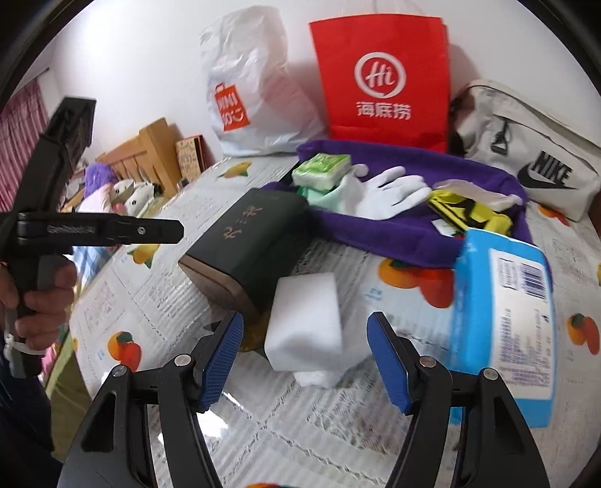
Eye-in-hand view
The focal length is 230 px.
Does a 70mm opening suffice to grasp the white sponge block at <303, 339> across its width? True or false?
True.
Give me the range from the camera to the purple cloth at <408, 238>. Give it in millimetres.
202mm.
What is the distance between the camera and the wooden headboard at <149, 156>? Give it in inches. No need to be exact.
31in.
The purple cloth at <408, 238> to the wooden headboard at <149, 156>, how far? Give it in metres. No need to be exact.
1.07m.
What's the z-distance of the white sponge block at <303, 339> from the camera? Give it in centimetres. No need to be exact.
14cm.
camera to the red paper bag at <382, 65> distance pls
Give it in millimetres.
260mm.
